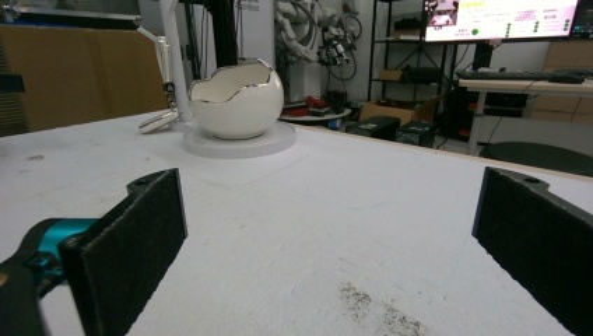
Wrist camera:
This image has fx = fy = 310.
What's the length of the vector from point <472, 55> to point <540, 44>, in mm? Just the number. 476
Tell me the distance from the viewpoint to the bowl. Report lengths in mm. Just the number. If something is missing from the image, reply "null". 380
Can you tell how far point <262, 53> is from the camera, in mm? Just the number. 2665
